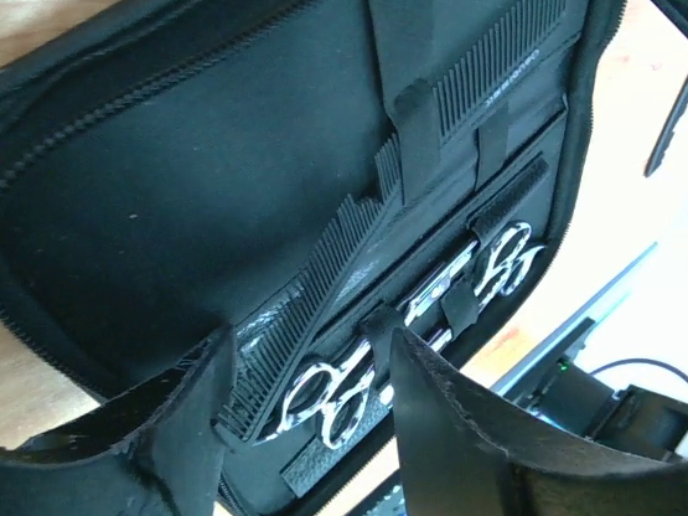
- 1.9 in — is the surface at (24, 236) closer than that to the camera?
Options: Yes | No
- No
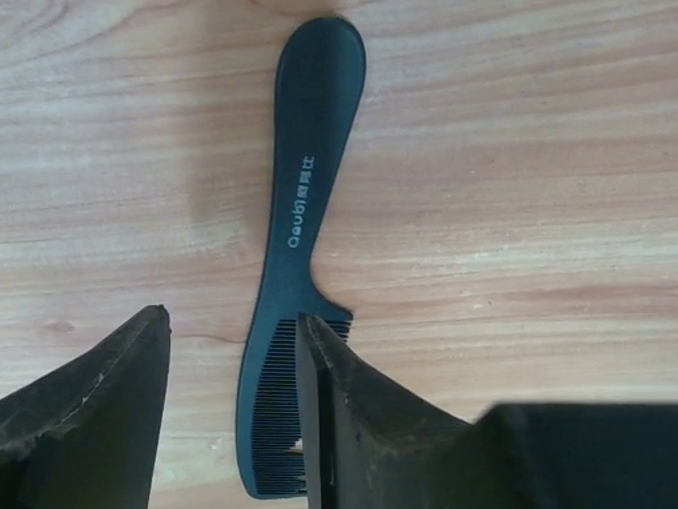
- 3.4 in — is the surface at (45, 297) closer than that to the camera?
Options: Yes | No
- No
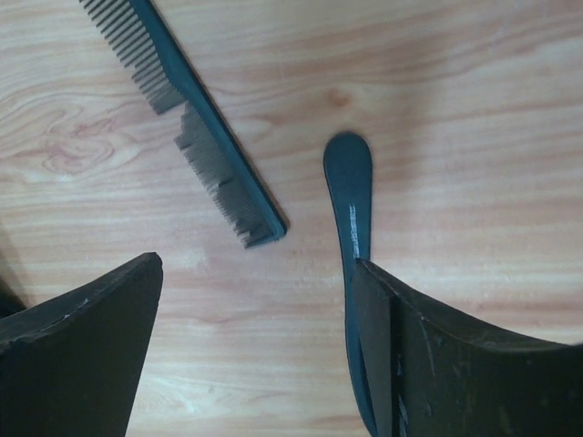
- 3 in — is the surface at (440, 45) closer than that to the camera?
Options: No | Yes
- No
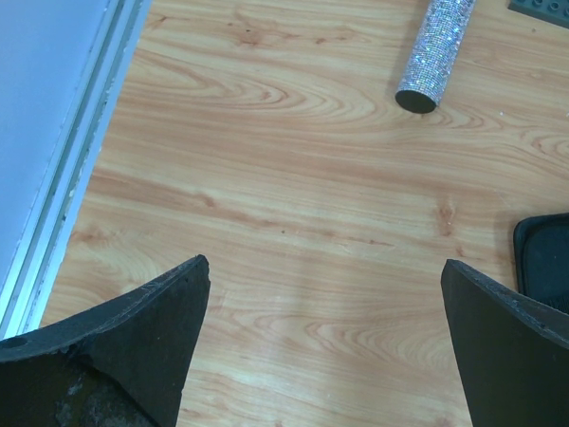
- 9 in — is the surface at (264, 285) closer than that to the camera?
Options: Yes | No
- No
